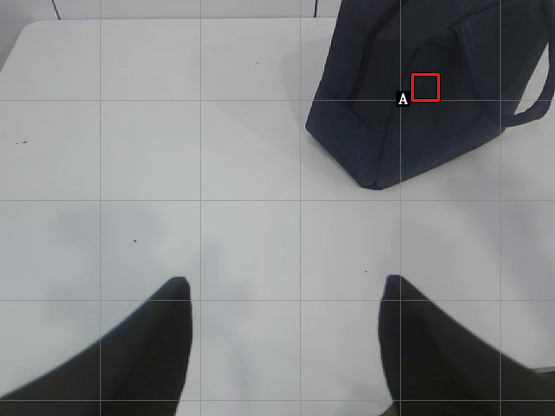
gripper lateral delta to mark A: right 12.6 cm
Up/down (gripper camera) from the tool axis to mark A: up
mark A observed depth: 38.0 cm
